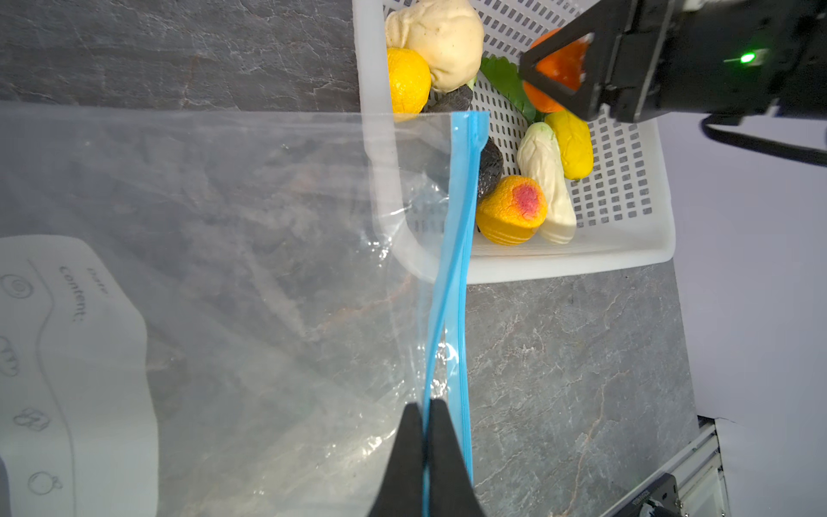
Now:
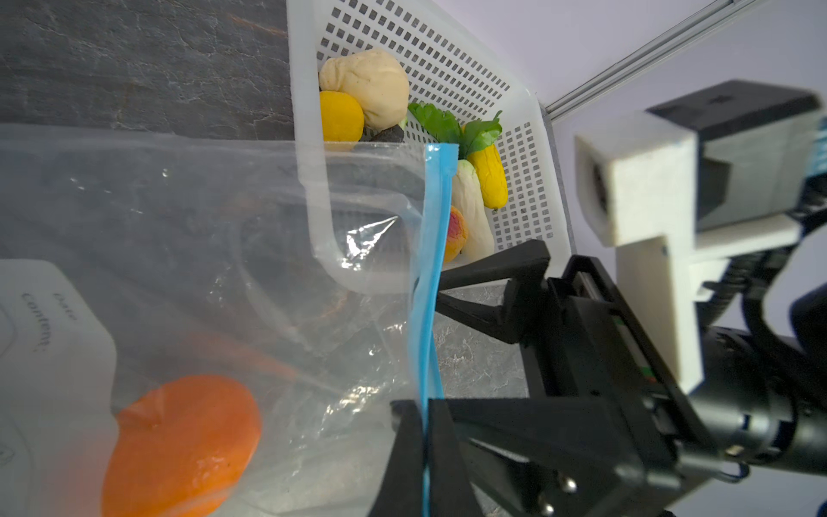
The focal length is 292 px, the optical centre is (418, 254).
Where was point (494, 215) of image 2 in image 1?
[573, 188]
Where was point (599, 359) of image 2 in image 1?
moved
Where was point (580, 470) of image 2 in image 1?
moved
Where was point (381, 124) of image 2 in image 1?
[450, 84]
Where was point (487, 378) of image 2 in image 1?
[559, 372]
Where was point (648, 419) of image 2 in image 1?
moved
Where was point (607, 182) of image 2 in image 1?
moved
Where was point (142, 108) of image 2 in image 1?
[207, 82]
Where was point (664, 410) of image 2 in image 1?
moved
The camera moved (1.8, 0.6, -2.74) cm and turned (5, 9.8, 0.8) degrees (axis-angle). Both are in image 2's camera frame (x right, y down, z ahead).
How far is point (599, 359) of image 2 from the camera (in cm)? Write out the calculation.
Same point in image 1: it moved, so can't triangulate
Depth ≈ 10.8 cm
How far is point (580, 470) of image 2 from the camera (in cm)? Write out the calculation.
Same point in image 1: it moved, so can't triangulate
Depth ≈ 8.7 cm
